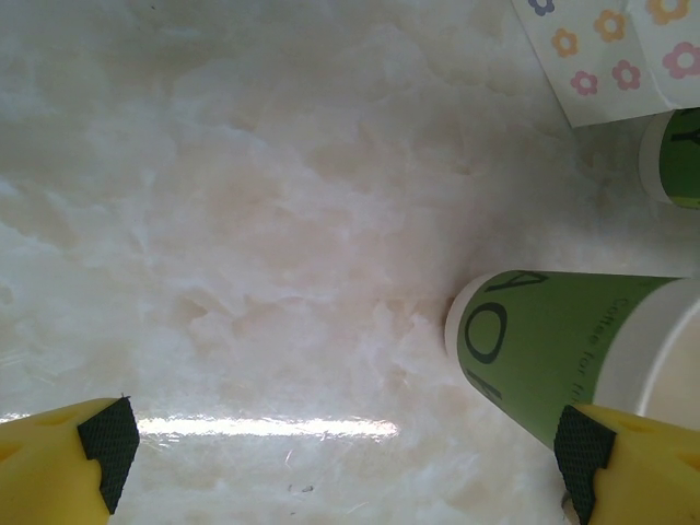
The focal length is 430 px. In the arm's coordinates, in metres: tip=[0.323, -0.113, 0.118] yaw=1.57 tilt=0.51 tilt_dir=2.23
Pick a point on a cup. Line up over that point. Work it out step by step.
Cup: at (545, 341)
Going straight down, the gripper lands at: (250, 310)
Gap right in the image ≈ 0.087 m
Gap up in the image ≈ 0.000 m
Image right, in the arm's axes = (cos(yaw), sin(yaw)) = (cos(1.57), sin(1.57)) = (0.001, 1.000)
Image up, in the arm's axes = (-sin(yaw), cos(yaw)) = (-1.000, 0.001)
Move = gap right × image right + gap up × image up = 0.087 × (0.001, 1.000) + 0.000 × (-1.000, 0.001) = (0.000, 0.087) m
New position = tip + move = (0.323, -0.113) + (0.000, 0.087) = (0.323, -0.026) m
Length of the move = √(0.000² + 0.087²) = 0.087 m
Lined up already (within 0.02 m)? 0.087 ≥ 0.02, so no
